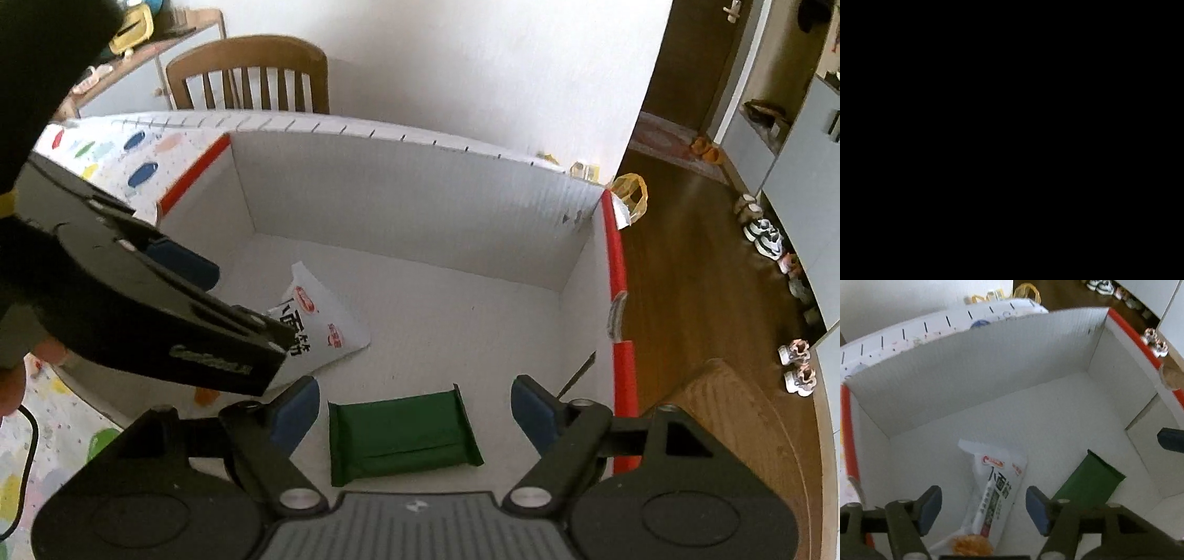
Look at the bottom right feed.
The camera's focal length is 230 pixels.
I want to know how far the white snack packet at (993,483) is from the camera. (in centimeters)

18.2 cm

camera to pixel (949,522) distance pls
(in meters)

0.201 m

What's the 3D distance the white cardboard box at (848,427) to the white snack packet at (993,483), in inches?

4.8 in

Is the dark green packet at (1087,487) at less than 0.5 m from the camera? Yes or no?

yes

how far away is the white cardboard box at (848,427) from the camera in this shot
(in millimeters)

139 mm

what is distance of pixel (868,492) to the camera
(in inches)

5.2 in

